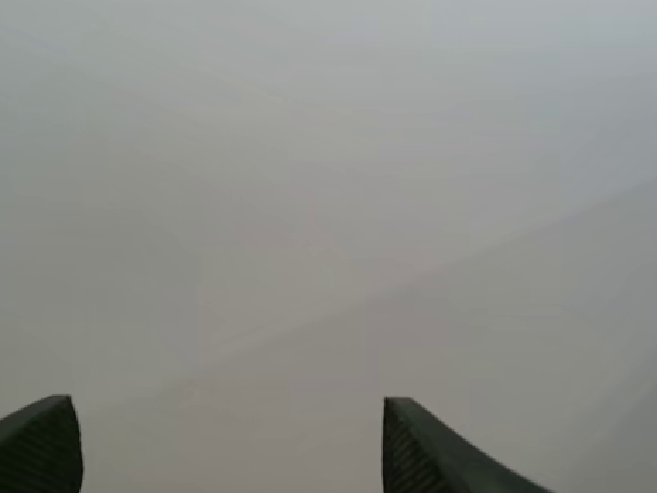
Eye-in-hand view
Tell me the distance from the camera to point <346, 440>. Give it in centimetres. Digits only. Answer: 45.0
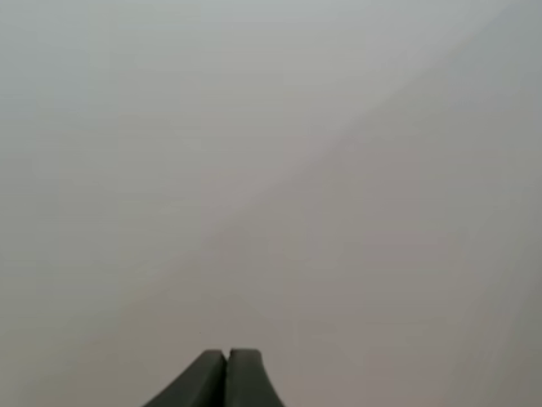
Tell me the distance from the camera to point <61, 370>. Give it in centimetres. Digits only. Answer: 50.4
